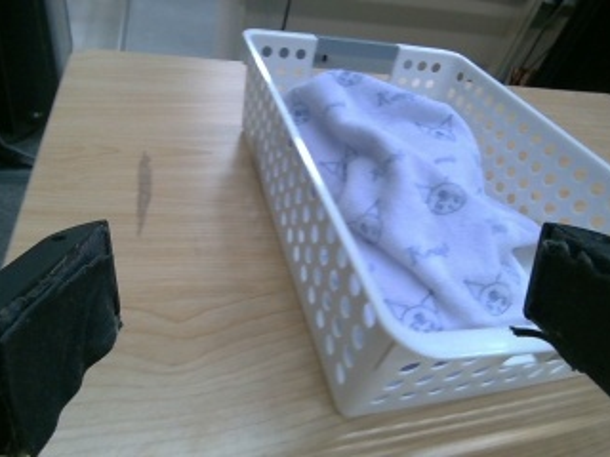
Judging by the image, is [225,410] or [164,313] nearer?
[225,410]

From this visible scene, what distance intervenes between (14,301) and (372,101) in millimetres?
259

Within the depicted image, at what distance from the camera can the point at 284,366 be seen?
0.21 meters

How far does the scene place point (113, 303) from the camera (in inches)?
3.28

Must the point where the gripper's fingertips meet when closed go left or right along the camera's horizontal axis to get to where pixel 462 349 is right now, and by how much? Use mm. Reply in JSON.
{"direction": "right", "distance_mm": 49}

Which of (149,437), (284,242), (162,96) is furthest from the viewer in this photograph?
(162,96)

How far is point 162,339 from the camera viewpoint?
0.664 ft

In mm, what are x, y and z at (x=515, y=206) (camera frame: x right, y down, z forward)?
(164, -17, 333)

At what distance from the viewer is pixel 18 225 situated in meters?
0.23

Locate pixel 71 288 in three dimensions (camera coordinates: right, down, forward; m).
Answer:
(-0.040, 0.010, 0.067)

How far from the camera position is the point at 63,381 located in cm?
6.6

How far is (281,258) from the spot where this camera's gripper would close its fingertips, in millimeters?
152

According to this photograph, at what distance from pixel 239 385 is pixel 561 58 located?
1.82m

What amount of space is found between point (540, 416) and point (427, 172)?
5.56 inches

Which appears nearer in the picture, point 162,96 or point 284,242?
point 284,242

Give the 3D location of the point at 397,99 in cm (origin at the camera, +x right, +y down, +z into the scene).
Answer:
(6.1, -8.6, 28.1)

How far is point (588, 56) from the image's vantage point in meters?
1.48

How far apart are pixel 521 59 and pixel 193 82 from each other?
179.0cm

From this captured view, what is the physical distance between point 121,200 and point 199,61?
256 millimetres

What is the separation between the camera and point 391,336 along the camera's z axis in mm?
141

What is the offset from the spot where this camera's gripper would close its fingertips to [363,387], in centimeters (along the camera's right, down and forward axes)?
(2.1, 6.0, 6.0)

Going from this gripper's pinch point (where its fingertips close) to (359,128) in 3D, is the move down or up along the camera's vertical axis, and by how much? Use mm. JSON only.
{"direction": "up", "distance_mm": 68}

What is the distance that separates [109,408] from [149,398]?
17 mm

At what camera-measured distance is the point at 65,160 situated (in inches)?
11.13

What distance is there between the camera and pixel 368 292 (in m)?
0.15

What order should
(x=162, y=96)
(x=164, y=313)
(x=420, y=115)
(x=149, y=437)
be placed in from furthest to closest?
(x=162, y=96) → (x=420, y=115) → (x=164, y=313) → (x=149, y=437)

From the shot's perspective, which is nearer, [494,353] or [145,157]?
[494,353]
